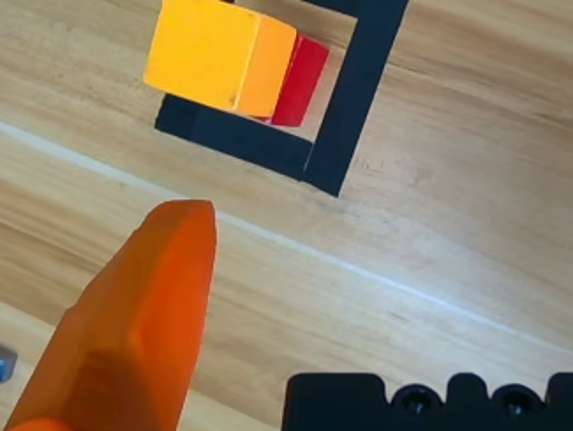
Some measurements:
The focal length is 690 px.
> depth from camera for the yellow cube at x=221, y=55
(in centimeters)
25.5 centimeters
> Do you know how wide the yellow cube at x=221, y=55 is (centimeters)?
3.7 centimeters
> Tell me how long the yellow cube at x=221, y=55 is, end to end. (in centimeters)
5.3 centimeters
